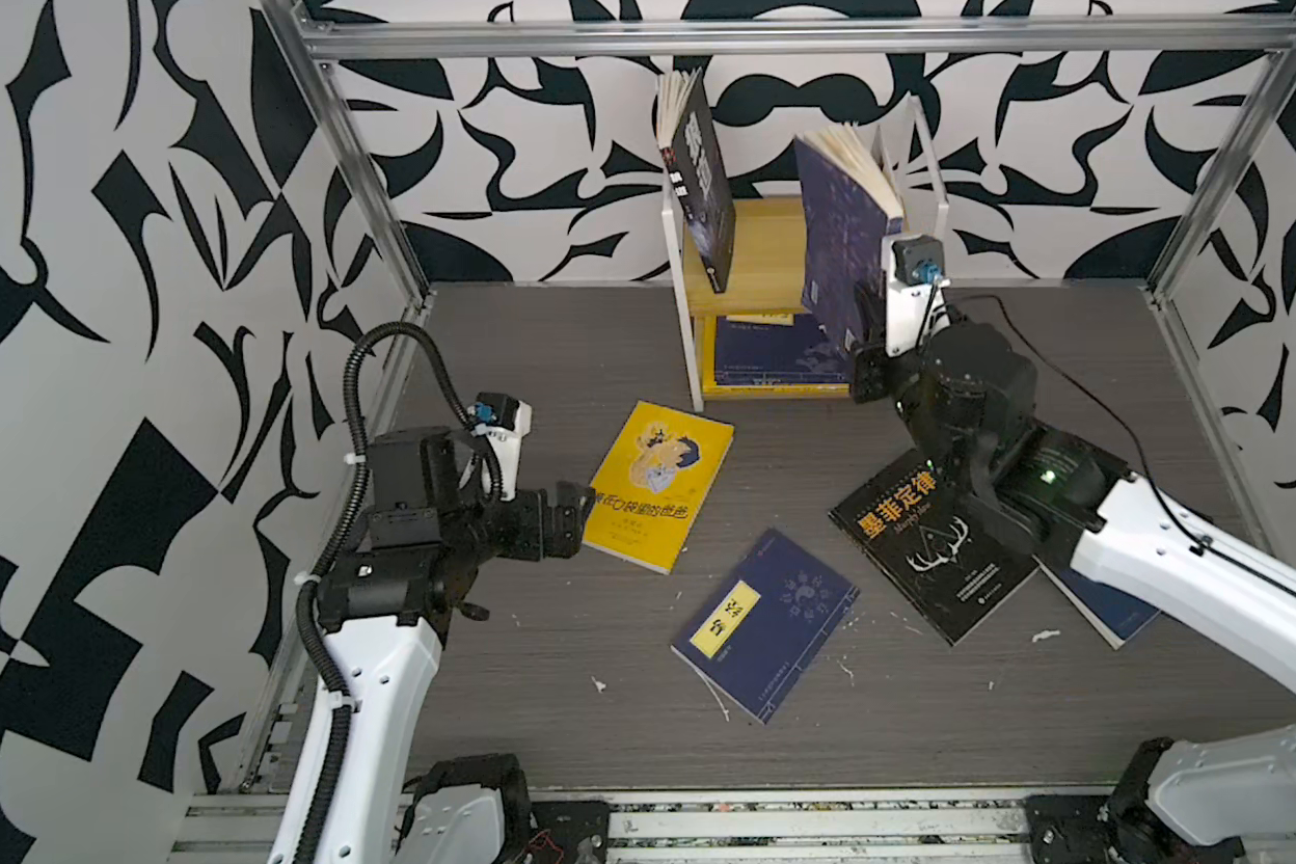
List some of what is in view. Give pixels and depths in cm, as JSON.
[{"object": "aluminium frame", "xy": [331, 41], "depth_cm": 95.1}]
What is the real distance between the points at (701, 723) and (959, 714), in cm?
27.4
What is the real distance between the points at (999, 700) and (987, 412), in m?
0.481
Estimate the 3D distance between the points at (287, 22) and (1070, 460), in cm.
97.8
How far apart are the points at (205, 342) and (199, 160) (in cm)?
18.8
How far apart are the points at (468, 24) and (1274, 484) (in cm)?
118.2
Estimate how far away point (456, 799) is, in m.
0.625
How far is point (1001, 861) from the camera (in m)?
0.748
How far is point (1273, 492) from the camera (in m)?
1.031
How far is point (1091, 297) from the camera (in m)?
1.257
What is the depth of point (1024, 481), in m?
0.526
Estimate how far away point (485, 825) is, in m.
0.625
